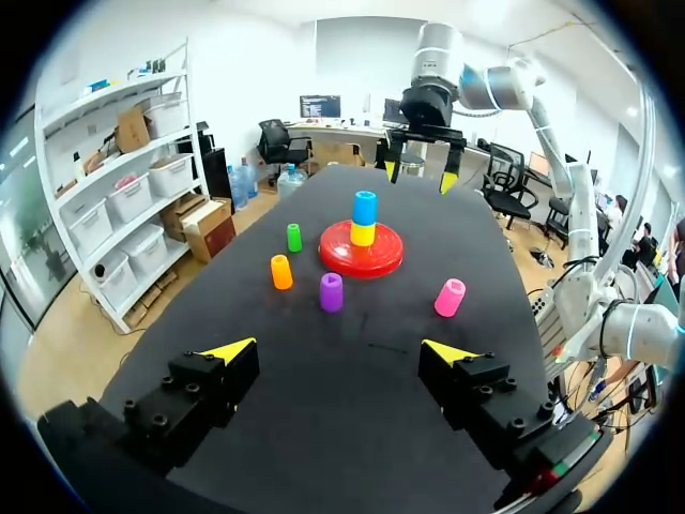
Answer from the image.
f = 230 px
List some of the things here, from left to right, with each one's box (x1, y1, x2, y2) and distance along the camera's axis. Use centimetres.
white storage bin: [150, 154, 193, 197]; 106.1 cm
cardboard box: [161, 193, 209, 242]; 132.7 cm
cardboard box: [181, 200, 235, 263]; 134.3 cm
black office chair: [257, 119, 311, 166]; 222.4 cm
orange plastic cup: [271, 254, 293, 290]; 35.9 cm
red round plate: [319, 220, 404, 278]; 42.8 cm
purple plastic cup: [320, 273, 344, 313]; 32.3 cm
pink plastic cup: [435, 278, 466, 317]; 32.3 cm
black office chair: [482, 143, 538, 229]; 189.5 cm

